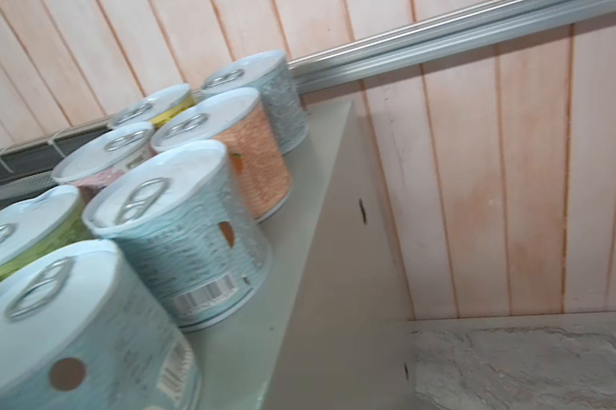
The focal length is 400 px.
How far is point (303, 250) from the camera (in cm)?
22.2
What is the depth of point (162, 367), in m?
0.15
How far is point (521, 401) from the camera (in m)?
0.47
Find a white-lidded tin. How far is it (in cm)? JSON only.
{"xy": [172, 211], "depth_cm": 16.9}
